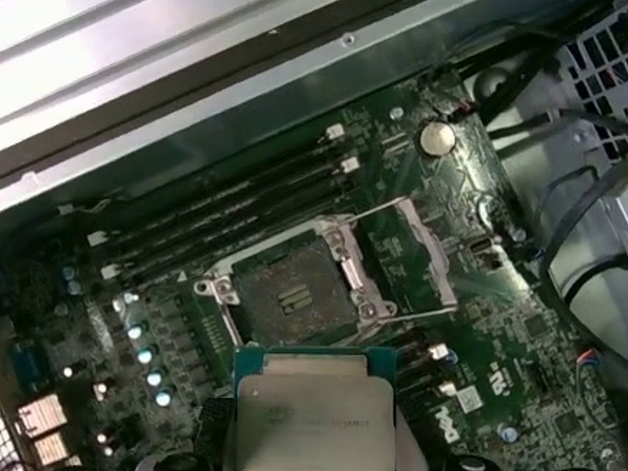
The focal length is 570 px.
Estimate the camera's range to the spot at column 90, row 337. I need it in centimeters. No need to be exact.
I'd estimate 33 centimeters.
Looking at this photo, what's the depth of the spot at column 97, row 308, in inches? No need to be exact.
The spot at column 97, row 308 sits about 13 inches away.
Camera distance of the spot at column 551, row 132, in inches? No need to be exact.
It's 14 inches away.
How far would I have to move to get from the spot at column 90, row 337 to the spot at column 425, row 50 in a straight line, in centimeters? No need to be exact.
Approximately 24 centimeters.
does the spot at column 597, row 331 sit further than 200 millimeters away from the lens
yes
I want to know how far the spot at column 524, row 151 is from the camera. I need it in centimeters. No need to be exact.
Looks like 35 centimeters.
